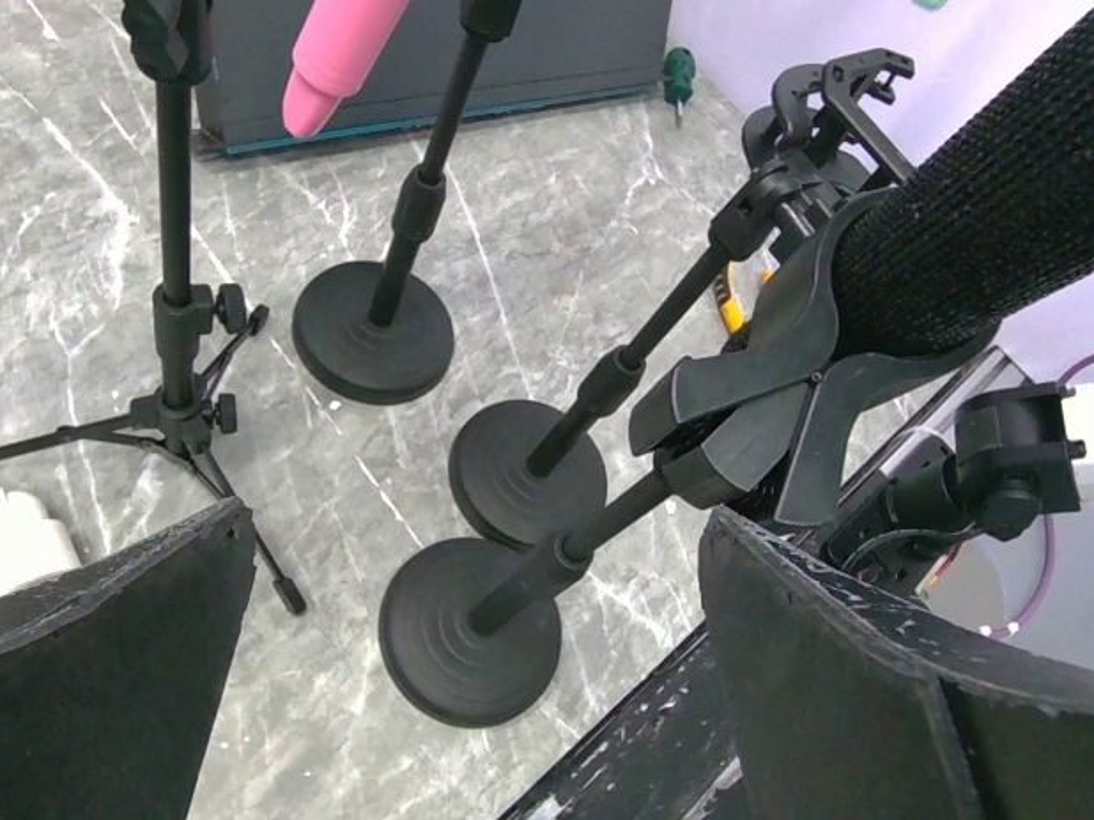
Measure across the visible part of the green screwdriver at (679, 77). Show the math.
True size: about 8.0 cm
Edge pixels: (679, 48), (679, 126)
Size in the image = 126 - 48 = 78 px
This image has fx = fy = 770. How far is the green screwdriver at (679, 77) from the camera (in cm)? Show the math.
Distance from the camera = focal length * true size / size in the image = 770 * 8.0 / 78 = 79.0 cm
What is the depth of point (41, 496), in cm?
40.6
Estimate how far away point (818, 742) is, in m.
0.09
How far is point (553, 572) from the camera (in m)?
0.34
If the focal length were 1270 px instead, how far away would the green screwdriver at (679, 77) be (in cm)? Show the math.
Distance from the camera = focal length * true size / size in the image = 1270 * 8.0 / 78 = 130.3 cm
